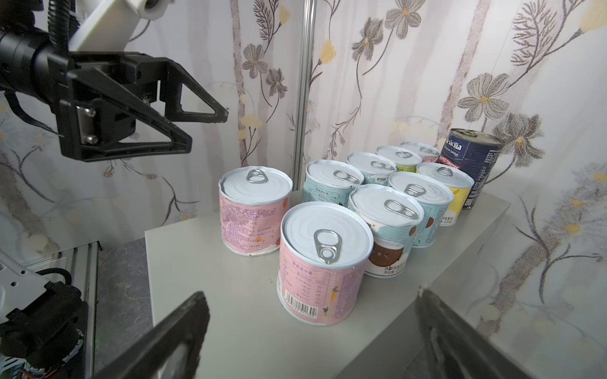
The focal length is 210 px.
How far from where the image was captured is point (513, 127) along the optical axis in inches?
17.91

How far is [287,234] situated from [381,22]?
686 millimetres

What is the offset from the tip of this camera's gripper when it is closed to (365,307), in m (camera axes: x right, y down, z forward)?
(0.048, 0.052, 0.092)

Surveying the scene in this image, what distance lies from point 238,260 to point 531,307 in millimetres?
663

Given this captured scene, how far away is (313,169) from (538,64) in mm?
494

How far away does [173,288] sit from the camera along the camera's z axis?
181 millimetres

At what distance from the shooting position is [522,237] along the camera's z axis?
1.565 feet

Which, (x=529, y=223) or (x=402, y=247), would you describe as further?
(x=529, y=223)

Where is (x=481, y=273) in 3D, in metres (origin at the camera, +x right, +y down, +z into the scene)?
(0.434, 0.222, 0.548)

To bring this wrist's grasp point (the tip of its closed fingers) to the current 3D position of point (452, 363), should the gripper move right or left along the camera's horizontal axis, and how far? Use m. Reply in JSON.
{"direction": "right", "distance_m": 0.051}

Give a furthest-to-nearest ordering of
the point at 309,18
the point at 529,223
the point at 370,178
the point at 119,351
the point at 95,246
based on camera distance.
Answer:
the point at 309,18 > the point at 95,246 > the point at 529,223 > the point at 119,351 > the point at 370,178

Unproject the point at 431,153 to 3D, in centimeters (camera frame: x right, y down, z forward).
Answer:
(22.0, -4.9, 39.4)

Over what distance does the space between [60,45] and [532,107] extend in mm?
684

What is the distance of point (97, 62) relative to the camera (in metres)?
0.178

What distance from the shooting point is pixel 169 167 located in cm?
69.8

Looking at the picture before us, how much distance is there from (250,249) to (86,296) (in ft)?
1.950

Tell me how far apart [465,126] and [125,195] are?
3.156 feet

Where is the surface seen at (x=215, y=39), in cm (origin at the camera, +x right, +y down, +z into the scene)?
(-29.1, -40.0, 64.2)

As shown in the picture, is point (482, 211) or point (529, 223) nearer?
point (482, 211)

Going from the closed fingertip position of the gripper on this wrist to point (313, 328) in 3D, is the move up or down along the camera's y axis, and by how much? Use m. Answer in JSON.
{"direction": "down", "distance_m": 0.057}

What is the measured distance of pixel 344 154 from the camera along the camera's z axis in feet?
2.701

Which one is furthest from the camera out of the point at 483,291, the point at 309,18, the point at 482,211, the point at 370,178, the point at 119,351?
the point at 309,18

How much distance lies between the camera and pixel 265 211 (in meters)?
0.203

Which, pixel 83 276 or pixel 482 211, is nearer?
pixel 482 211

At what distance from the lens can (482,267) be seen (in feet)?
1.785

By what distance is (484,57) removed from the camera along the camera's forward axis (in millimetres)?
467

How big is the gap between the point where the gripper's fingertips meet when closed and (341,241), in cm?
7.4
